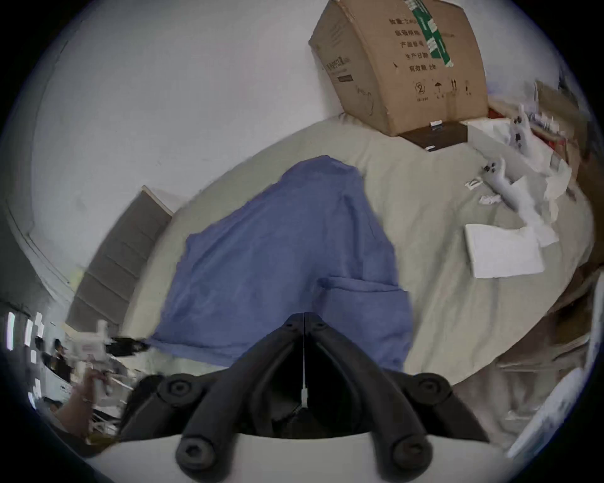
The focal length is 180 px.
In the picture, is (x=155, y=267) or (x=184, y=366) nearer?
(x=184, y=366)

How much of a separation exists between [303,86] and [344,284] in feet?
3.51

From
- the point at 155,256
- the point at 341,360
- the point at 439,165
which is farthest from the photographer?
the point at 155,256

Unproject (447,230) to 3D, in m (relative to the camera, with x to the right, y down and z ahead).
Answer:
(0.234, -0.018, 0.224)

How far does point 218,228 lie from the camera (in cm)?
52.6

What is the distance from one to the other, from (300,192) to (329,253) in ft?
0.67

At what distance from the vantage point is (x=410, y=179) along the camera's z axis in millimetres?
325

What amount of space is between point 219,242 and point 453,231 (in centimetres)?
54.2

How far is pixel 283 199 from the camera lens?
44.6 centimetres

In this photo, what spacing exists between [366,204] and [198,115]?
112.6cm

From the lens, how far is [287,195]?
1.478 feet

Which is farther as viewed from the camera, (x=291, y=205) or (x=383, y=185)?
(x=291, y=205)

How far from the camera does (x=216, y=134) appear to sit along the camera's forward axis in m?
0.90

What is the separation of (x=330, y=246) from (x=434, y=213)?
0.20m

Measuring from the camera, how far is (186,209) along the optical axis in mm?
1057

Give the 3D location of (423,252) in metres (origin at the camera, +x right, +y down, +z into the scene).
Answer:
(0.182, 0.016, 0.228)

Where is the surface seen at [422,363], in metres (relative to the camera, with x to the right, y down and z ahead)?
(0.142, 0.143, 0.145)

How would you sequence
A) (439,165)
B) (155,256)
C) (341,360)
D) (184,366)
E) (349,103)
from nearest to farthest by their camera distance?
(341,360) → (184,366) → (439,165) → (349,103) → (155,256)

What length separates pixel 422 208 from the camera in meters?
0.27

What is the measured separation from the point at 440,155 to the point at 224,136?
1.11 metres

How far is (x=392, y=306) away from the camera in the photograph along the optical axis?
7.90 inches

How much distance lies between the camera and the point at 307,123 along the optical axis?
0.93m

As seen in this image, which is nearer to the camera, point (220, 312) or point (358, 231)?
point (358, 231)
